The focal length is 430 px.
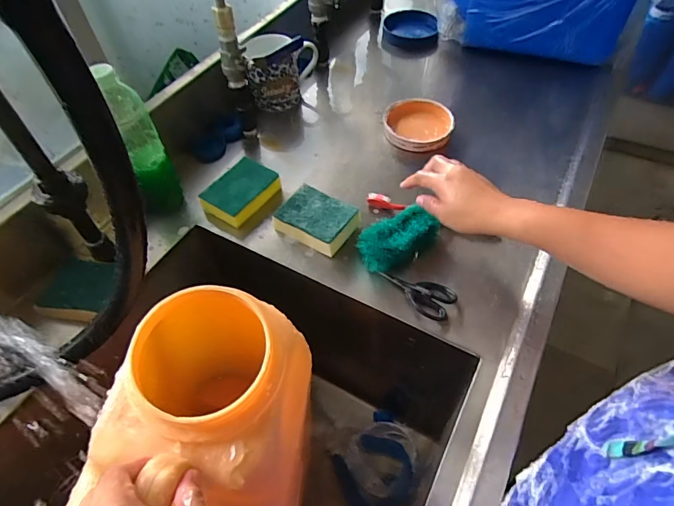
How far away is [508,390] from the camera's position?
1.498 feet

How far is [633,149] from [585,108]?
138.4 cm

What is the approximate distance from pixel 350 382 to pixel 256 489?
473 mm

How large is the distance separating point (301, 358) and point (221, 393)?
10.50 inches

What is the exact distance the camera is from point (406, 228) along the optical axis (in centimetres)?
55.7

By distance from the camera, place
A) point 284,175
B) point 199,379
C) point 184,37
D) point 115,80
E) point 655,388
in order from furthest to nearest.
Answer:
point 184,37 > point 284,175 > point 199,379 > point 115,80 > point 655,388

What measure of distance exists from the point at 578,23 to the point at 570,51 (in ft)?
0.163

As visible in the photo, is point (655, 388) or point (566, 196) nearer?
point (655, 388)

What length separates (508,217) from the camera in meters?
0.454

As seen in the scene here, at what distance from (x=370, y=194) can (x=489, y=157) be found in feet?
0.732

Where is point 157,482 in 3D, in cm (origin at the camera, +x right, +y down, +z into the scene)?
(-11.7, 15.0, 27.9)

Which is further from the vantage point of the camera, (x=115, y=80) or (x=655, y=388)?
(x=115, y=80)

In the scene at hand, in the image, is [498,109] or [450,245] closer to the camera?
[450,245]

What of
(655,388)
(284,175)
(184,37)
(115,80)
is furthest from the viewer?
(184,37)

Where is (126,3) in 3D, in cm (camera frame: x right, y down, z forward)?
(-31.1, -36.9, 63.1)

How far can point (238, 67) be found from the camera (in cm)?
61.2

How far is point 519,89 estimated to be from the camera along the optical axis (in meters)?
0.791

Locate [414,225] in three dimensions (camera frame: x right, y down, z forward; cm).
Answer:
(10.1, -3.6, 56.0)

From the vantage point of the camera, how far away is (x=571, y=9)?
2.424ft

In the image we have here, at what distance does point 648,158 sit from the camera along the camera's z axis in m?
1.803

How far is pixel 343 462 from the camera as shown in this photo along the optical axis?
0.728 metres

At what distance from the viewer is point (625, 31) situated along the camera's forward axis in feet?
2.452

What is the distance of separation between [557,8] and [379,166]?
43.4 centimetres
